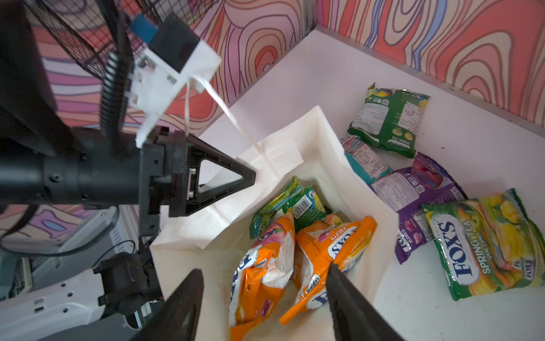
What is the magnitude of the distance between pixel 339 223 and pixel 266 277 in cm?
12.6

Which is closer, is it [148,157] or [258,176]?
[148,157]

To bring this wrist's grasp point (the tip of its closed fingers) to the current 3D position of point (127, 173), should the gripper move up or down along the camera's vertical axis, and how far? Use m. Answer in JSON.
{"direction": "up", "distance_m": 0.048}

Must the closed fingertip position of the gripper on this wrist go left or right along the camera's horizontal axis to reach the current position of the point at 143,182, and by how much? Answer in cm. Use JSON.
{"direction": "left", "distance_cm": 8.4}

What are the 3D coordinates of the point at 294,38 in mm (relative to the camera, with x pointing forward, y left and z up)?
(659, -108, 423)

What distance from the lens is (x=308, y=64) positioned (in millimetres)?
564

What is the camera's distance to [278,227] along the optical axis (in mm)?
242

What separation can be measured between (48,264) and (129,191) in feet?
2.317

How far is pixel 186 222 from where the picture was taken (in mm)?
204

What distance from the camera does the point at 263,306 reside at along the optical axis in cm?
20.9

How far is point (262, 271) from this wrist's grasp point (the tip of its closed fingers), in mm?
113

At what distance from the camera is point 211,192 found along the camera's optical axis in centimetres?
19.6

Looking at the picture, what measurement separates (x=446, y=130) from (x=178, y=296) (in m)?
0.546

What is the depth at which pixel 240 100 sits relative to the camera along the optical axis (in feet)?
1.911

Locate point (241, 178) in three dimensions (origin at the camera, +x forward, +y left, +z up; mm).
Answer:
(211, 24, -9)

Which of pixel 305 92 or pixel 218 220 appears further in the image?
pixel 305 92

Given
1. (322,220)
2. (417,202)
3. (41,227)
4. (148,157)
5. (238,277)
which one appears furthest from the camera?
(41,227)

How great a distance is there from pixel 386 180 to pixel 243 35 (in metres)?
0.508

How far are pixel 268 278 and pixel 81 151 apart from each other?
0.635 ft

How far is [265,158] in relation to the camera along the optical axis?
0.216 metres

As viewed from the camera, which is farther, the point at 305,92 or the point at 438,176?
the point at 305,92

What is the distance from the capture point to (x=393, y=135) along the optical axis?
15.72 inches

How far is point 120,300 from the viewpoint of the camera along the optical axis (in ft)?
1.034

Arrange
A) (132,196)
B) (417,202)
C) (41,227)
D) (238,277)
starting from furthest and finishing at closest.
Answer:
(41,227) → (417,202) → (238,277) → (132,196)

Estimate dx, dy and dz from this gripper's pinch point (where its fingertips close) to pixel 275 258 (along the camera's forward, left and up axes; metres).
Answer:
(0.106, -0.012, -0.036)

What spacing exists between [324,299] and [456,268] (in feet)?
0.796

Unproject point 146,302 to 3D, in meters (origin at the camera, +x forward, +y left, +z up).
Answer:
(0.360, 0.221, -0.233)
